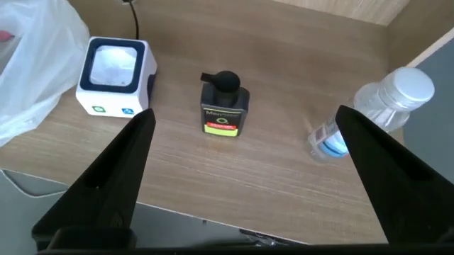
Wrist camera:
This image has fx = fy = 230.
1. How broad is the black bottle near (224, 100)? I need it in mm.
Best guess: 64 mm.
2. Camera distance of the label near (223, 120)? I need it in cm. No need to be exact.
Around 34 cm.
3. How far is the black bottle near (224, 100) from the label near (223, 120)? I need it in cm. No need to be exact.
Approximately 5 cm.
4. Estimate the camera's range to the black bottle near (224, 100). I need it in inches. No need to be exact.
About 12 in from the camera.
